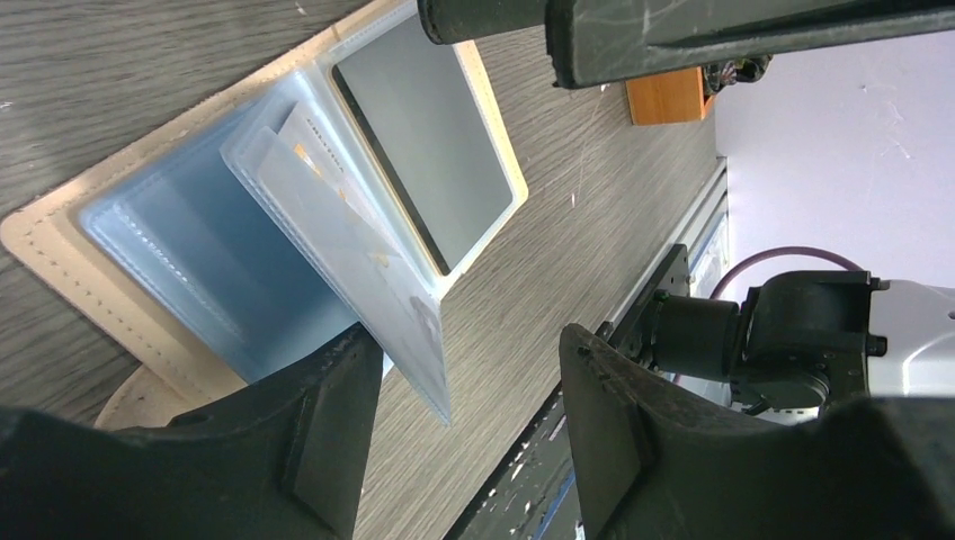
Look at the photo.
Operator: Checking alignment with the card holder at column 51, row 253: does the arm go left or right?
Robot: left
